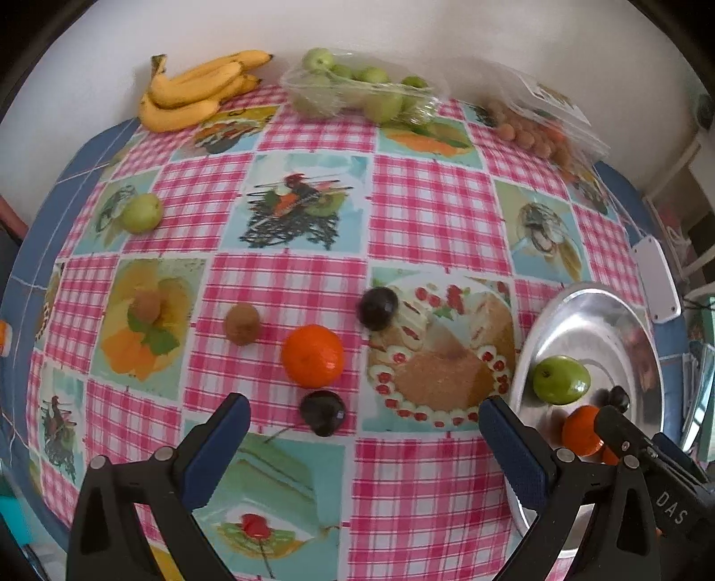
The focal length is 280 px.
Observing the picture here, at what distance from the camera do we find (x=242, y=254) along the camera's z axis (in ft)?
0.642

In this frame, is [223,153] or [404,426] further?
[223,153]

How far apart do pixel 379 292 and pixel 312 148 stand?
0.589 feet

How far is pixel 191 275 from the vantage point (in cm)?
18.8

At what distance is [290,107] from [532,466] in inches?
15.97

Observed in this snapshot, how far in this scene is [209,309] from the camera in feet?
0.590

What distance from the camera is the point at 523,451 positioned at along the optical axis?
0.068 metres

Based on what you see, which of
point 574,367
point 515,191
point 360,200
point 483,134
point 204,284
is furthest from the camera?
point 483,134

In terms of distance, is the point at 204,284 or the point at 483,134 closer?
the point at 204,284

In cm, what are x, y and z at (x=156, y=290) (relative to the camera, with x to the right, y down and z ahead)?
(-17.1, -2.0, 18.1)

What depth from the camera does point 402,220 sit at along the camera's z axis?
21.4cm

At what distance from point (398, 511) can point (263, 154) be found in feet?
1.074

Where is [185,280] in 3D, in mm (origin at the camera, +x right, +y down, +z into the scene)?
(-142, -27, 186)

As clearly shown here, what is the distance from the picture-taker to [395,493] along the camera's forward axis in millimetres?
147

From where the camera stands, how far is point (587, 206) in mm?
249

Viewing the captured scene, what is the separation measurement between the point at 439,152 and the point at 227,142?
236 millimetres

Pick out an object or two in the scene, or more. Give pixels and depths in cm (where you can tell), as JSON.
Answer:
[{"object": "dark plum", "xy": [321, 411], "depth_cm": 14.6}, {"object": "green fruit", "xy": [142, 212], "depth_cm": 17.5}, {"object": "kiwi", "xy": [241, 324], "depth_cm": 15.6}, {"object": "tray", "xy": [624, 312]}]

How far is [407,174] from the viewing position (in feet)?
0.761
